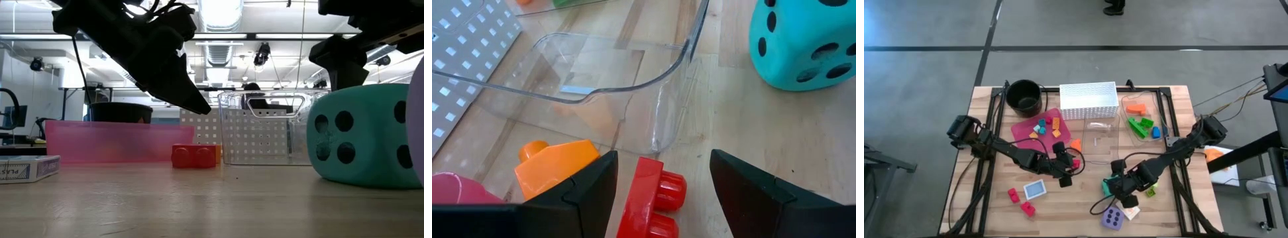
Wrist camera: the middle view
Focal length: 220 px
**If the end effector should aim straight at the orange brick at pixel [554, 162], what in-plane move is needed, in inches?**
left 3.3, down 1.3

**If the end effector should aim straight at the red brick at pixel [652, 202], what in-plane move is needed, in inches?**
left 0.2, down 1.8

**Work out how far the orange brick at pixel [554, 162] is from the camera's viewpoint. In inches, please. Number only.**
6.7

